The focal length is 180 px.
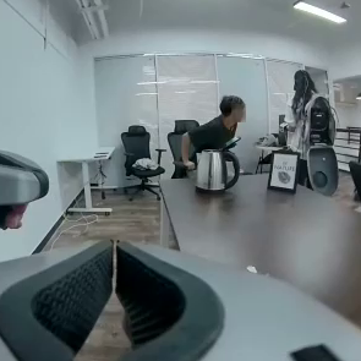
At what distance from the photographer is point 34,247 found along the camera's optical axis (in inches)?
51.11

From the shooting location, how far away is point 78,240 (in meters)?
1.680

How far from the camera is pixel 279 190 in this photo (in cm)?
102.6

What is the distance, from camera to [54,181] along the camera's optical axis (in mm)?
1734

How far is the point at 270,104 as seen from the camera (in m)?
3.585

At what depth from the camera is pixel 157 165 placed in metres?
2.908

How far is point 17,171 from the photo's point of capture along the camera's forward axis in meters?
0.103

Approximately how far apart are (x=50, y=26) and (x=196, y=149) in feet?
7.277

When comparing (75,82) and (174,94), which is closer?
(75,82)

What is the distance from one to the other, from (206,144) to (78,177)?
79.40 inches

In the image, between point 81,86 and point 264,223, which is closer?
point 264,223

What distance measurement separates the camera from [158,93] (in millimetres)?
3011

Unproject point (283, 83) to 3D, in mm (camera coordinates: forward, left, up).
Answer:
(3559, -2245, 1865)

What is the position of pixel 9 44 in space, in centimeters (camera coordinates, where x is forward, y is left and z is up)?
(74.3, 120.7, 101.9)

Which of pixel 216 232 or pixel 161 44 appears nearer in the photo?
pixel 216 232

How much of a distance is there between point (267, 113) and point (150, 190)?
2722 mm

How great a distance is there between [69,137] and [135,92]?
1.447 m
